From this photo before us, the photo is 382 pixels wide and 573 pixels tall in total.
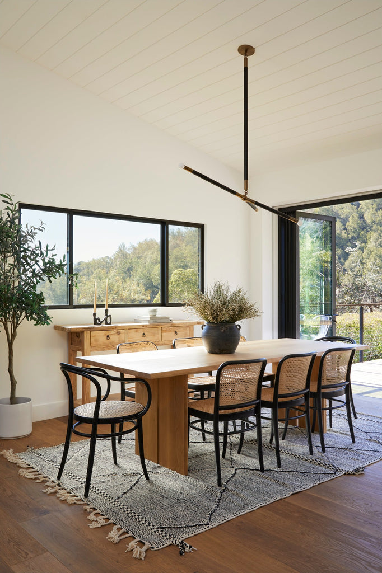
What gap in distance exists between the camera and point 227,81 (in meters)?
4.50

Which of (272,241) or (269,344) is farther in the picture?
(272,241)

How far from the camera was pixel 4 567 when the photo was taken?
86.0 inches

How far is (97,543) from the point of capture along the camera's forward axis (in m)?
2.40

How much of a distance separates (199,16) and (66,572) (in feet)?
12.0

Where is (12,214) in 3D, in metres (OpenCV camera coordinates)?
(-1.64, -0.66, 4.54)

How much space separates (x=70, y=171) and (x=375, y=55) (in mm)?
2931

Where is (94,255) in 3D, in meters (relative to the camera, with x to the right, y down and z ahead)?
(-1.03, -0.33, 5.29)

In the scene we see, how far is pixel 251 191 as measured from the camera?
6539 mm

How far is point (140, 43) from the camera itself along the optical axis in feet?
13.5

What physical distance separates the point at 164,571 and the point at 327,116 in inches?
165

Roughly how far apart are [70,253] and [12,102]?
1502 millimetres

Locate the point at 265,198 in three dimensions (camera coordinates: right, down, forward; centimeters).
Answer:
(95, -113, 636)

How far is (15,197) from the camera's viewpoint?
4.56 meters

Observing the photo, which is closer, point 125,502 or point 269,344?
point 125,502

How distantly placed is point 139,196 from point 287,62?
2177mm

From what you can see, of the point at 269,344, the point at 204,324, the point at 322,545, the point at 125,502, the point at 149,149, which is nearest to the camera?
the point at 322,545

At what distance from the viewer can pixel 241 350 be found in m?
4.02

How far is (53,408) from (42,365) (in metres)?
0.44

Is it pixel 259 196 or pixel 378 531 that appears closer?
pixel 378 531

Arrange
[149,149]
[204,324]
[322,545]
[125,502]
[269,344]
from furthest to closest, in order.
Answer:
[149,149] → [269,344] → [204,324] → [125,502] → [322,545]

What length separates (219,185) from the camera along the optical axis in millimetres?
3611

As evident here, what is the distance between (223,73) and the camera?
437 cm
